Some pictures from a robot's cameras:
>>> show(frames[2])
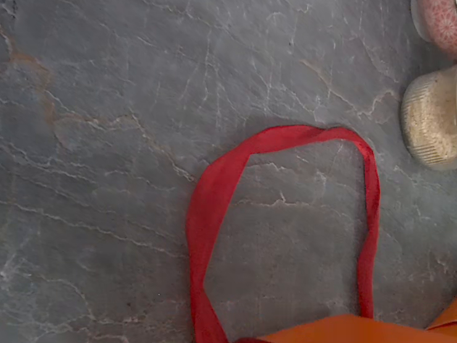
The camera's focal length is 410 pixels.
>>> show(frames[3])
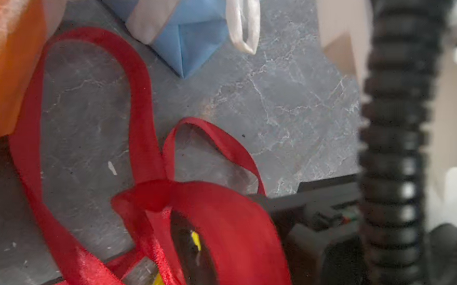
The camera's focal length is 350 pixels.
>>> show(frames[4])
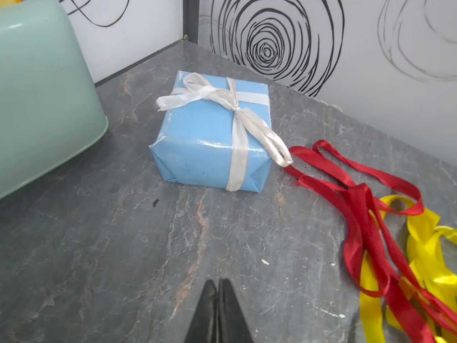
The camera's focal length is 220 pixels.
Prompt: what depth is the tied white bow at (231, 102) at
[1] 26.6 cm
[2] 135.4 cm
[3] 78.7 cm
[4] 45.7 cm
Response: 1

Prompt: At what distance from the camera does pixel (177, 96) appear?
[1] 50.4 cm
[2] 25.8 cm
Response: 2

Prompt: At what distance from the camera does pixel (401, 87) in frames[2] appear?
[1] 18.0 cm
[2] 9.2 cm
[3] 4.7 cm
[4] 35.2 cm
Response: 4

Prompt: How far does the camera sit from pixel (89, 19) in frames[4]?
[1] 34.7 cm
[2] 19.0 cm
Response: 1

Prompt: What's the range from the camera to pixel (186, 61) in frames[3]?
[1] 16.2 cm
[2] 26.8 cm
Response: 2

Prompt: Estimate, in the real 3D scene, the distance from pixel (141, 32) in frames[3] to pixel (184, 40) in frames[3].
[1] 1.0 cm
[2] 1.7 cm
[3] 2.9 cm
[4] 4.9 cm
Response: 3

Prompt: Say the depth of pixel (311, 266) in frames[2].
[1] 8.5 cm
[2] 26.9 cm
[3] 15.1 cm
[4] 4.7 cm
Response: 2

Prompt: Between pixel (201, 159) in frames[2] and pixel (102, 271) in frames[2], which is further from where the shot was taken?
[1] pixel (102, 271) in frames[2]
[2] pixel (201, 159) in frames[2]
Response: 2

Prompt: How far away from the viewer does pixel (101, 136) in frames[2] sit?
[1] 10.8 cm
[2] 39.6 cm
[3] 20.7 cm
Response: 3

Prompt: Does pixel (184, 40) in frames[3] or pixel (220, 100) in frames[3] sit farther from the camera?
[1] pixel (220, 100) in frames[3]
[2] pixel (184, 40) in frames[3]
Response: 1

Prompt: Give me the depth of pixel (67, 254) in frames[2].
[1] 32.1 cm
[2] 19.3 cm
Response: 2

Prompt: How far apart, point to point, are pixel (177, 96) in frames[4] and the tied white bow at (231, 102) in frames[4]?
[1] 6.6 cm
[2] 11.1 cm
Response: 1

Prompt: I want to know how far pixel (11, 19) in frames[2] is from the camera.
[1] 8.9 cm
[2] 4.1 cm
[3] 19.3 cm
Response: 3

